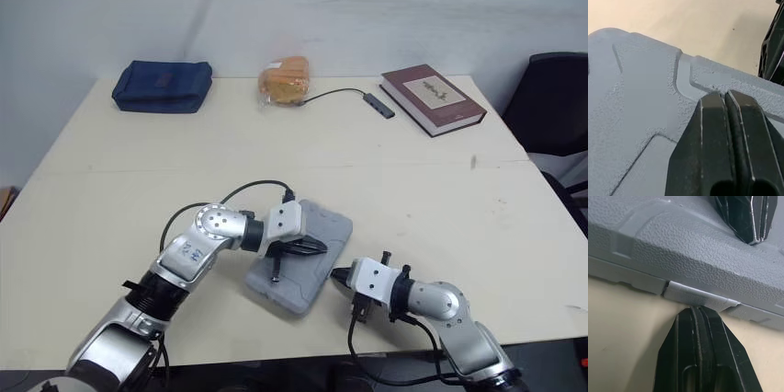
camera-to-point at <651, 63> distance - 4.7 inches
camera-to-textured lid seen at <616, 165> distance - 3.6 inches
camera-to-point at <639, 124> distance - 4.0 inches
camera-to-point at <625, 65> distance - 4.7 inches
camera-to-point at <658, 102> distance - 4.2 inches
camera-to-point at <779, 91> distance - 4.2 inches
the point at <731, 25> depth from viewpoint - 8.3 inches
